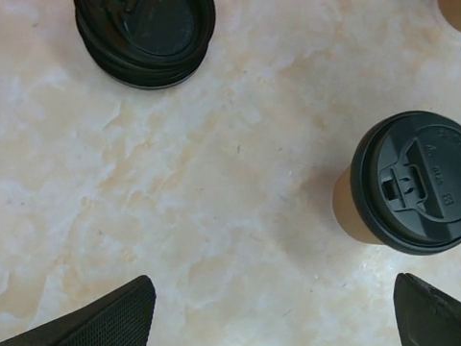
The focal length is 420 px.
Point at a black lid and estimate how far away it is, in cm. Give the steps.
Location: (421, 175)
Endpoints: (398, 114), (443, 250)
Apparent size = sqrt((443 - 398)^2 + (250 - 114)^2) = 143 px
True size: about 8.5 cm
Depth = focal length * true size / apparent size = 420 * 8.5 / 143 = 25.0 cm
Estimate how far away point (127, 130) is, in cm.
31.5
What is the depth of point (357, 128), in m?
0.350
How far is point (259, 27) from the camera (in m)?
0.343
